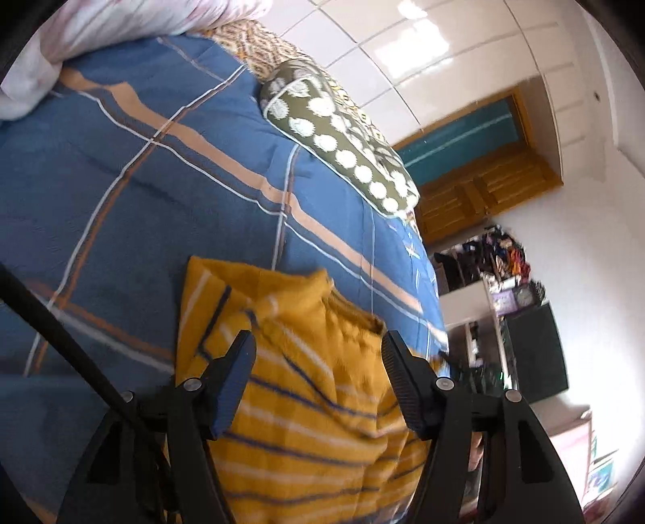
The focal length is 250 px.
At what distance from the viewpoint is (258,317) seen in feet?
0.61

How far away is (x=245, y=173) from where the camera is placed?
0.889ft

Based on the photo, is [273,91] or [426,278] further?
[426,278]

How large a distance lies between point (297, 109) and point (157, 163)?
0.24 m

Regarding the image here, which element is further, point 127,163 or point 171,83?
point 171,83

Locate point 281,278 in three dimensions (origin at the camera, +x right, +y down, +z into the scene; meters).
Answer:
(-0.038, 0.007, 0.238)

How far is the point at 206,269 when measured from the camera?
182mm

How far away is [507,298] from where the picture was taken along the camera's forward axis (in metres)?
1.70

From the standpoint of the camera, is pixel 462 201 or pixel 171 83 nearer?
pixel 171 83

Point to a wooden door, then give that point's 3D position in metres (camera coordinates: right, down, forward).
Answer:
(480, 190), at (1.828, -0.931, 2.323)

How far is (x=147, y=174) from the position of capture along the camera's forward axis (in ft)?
0.56

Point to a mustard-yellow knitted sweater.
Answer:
(306, 387)

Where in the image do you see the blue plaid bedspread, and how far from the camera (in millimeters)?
(133,194), 157 millimeters

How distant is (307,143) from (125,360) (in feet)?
1.31

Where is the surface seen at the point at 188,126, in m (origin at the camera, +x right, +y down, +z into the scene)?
(-0.151, -0.165, 0.220)

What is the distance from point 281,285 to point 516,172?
3115 millimetres

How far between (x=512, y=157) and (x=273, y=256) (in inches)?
130.55

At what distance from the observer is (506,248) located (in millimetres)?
1771

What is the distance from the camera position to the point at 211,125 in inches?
9.80

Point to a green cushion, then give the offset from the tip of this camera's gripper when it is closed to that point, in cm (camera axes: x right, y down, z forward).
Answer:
[343, 149], offset (4.0, -25.1, 27.6)

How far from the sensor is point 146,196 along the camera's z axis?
6.57 inches
